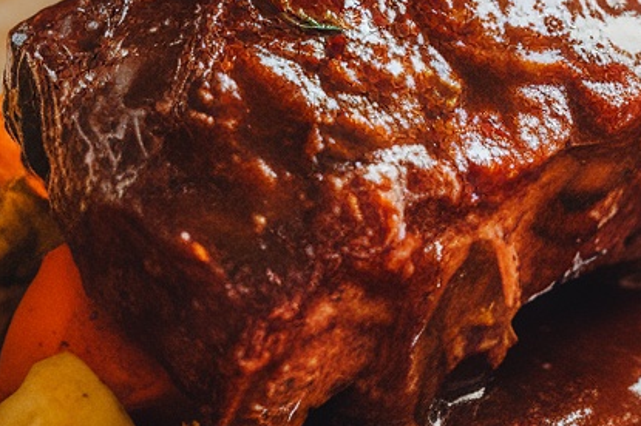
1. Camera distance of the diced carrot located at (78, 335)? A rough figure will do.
46cm.
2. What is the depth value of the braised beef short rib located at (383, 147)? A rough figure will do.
45cm.
